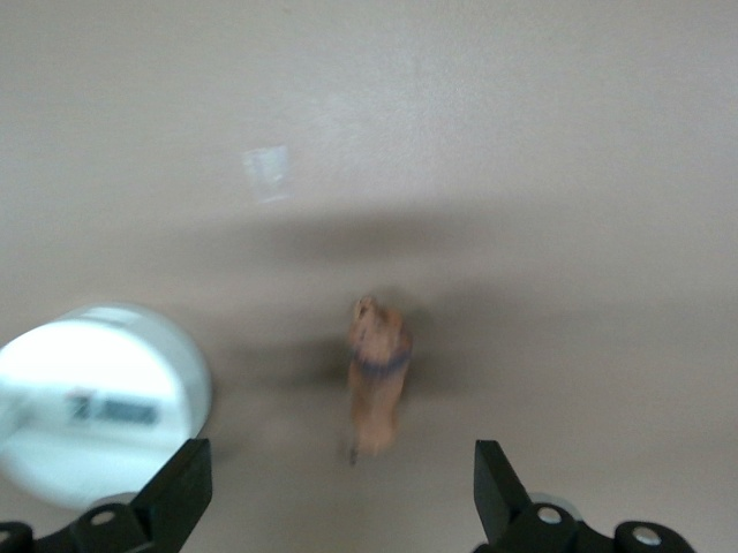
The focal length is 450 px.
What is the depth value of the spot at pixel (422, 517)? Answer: approximately 32.0 centimetres
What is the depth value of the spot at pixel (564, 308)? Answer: approximately 28.3 centimetres
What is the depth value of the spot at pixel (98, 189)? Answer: approximately 26.4 centimetres
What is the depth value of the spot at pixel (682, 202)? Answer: approximately 26.7 centimetres
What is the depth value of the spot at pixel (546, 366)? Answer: approximately 29.3 centimetres
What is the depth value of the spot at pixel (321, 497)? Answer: approximately 31.6 centimetres
